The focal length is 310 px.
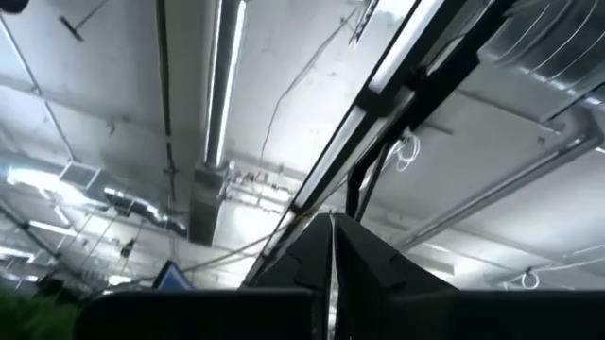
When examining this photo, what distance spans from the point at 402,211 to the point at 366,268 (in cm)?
188.0

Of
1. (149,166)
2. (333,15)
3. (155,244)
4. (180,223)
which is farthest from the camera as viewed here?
(155,244)

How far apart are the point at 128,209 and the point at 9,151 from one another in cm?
90.1

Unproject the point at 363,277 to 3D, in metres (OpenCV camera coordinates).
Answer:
(0.013, 0.024, 0.070)

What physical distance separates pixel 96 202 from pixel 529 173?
119.96 inches

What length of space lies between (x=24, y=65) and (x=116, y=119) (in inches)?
19.40

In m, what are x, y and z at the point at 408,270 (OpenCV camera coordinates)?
(0.022, 0.021, 0.065)

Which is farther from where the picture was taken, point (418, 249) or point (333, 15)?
point (418, 249)

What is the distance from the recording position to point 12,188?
270.2cm

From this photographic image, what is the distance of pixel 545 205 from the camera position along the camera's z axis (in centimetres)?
163.3

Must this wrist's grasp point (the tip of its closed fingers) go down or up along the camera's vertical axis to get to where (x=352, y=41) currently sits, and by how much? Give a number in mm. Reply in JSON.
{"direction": "up", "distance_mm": 524}

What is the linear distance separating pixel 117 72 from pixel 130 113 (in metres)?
0.28

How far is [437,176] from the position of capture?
157.4cm

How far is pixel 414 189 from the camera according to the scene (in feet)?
5.53

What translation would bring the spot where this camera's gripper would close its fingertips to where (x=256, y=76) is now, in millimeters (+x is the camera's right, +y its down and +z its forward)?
(-227, -452, 1258)

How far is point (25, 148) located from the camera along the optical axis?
7.256 ft

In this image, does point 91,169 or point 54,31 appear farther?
point 91,169

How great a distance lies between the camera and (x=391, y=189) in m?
1.72

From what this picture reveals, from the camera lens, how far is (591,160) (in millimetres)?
1364

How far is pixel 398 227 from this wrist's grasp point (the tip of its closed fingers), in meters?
2.00

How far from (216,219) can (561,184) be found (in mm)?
2209

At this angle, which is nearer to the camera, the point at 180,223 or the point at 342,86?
the point at 342,86

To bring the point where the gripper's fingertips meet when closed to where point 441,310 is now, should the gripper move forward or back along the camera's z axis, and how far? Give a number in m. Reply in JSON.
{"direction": "back", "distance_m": 0.071}

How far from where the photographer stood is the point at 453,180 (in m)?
1.58

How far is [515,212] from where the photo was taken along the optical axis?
1.72 meters

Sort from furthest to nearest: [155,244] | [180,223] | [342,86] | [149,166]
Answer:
1. [155,244]
2. [180,223]
3. [149,166]
4. [342,86]

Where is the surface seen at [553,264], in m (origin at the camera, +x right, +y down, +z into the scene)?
(1.660, 0.616, 2.027)
